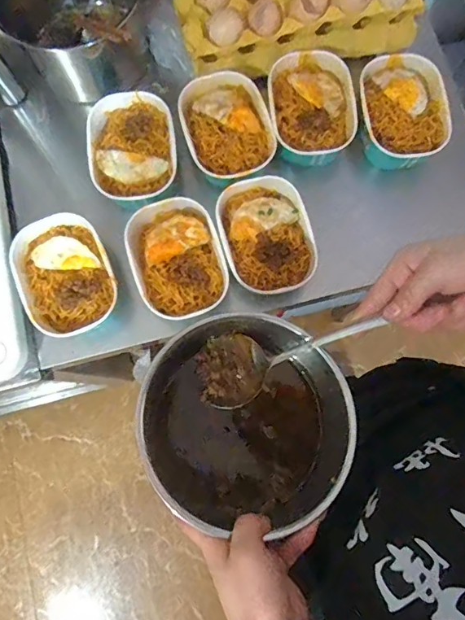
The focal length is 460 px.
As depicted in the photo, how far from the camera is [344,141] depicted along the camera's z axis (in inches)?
21.44

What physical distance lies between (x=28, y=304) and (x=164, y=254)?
0.519 feet

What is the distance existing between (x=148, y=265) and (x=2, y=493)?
99.4cm

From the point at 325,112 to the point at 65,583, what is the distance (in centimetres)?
122.7

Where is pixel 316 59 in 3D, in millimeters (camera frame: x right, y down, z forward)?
(104, -310, 555)

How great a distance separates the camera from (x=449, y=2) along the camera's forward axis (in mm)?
968

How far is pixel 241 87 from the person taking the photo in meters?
0.544

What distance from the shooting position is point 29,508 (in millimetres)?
1196

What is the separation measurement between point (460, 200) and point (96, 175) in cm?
50.6

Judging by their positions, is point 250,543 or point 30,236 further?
point 30,236

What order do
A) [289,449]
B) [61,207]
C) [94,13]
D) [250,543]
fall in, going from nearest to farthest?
[250,543] → [289,449] → [94,13] → [61,207]

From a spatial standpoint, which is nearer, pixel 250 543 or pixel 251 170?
pixel 250 543

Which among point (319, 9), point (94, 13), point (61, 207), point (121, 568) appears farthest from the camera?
point (121, 568)

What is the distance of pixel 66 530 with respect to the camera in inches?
46.49

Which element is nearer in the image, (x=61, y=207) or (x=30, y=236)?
(x=30, y=236)

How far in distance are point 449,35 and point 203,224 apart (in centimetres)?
90.7

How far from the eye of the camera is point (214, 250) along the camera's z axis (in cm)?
51.7

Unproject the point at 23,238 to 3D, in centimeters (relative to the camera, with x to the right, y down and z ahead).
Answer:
(-23.8, -8.1, 52.0)

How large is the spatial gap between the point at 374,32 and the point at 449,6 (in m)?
0.566

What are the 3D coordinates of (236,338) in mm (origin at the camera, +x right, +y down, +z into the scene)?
(4, 26, 421)

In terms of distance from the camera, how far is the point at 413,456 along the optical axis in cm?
34.5

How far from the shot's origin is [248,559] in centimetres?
30.1

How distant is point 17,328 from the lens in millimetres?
507
